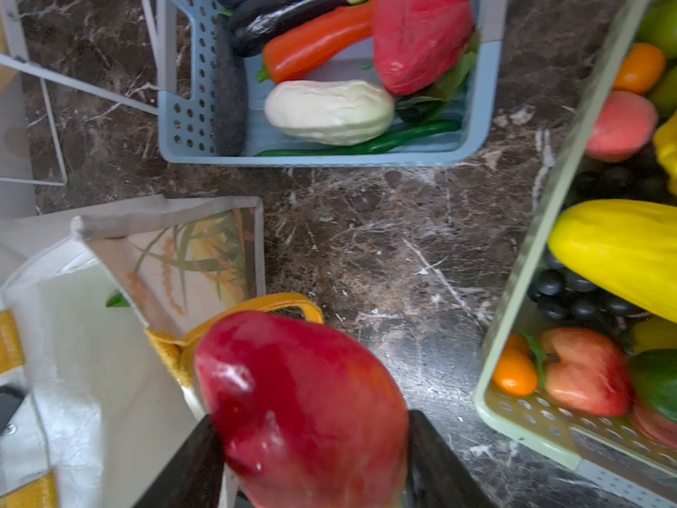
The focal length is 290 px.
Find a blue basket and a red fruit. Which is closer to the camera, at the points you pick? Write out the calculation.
Blue basket: pixel (188, 146), depth ~ 32.2 cm
Red fruit: pixel (304, 400), depth ~ 7.3 cm
Depths: 7.3 < 32.2
Closer: red fruit
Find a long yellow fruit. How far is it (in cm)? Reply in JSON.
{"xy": [654, 252], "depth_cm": 15.1}
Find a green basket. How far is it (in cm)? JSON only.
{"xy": [532, 420], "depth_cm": 20.2}
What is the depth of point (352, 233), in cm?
31.5
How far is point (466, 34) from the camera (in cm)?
21.8
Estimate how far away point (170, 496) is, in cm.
6.2
